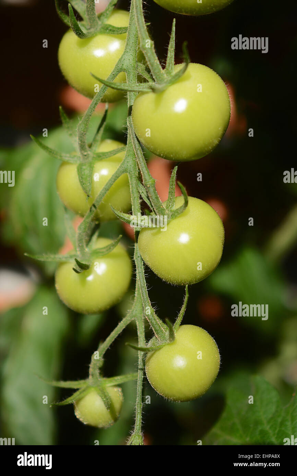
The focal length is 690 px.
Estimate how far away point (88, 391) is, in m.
0.268
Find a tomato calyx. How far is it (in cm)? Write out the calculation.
Location: (151, 83)
Edge pixels: (112, 88), (189, 60)
Apparent size = √((189 − 112)² + (88 − 60)²) = 82 px
Actual size ≈ 2.6 cm
Depth = focal length × actual size / apparent size = 690 × 2.6 / 82 = 21.9 cm
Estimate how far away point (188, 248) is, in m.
0.238
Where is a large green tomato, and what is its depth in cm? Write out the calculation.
Location: (183, 115)
Edge pixels: (143, 143), (225, 86)
Apparent size = √((225 − 143)² + (143 − 86)²) = 100 px
Actual size ≈ 3.2 cm
Depth = focal length × actual size / apparent size = 690 × 3.2 / 100 = 22.1 cm
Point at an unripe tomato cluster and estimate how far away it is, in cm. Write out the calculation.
Location: (161, 248)
Edge pixels: (115, 420), (155, 0)
Apparent size = √((155 − 115)² + (420 − 0)²) = 422 px
Actual size ≈ 15.2 cm
Depth = focal length × actual size / apparent size = 690 × 15.2 / 422 = 24.9 cm
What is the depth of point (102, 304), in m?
0.278
